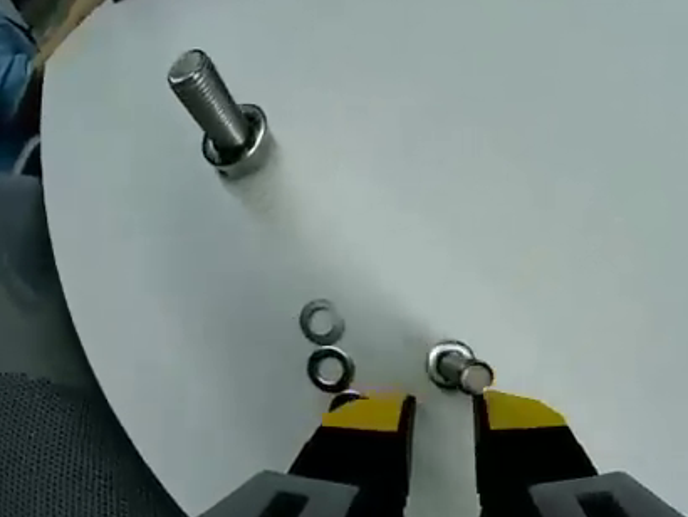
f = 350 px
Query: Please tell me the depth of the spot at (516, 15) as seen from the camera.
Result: Approx. 17.5 cm.
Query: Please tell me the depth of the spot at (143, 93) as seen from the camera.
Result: Approx. 21.2 cm.
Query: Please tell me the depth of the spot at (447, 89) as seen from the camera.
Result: Approx. 16.6 cm.
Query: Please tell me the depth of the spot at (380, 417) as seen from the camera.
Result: Approx. 9.1 cm.
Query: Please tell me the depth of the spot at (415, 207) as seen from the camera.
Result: Approx. 15.3 cm.
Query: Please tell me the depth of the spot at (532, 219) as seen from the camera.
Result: Approx. 14.2 cm.
